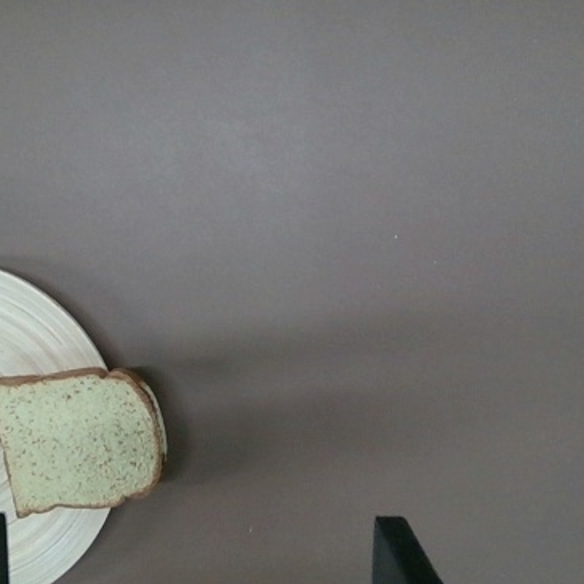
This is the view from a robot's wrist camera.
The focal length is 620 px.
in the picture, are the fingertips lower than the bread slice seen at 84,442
yes
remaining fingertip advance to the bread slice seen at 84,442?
31.2 centimetres
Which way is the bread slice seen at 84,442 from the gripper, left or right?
left
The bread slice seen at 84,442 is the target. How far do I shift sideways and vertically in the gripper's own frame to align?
left: 10.6 centimetres and down: 8.1 centimetres
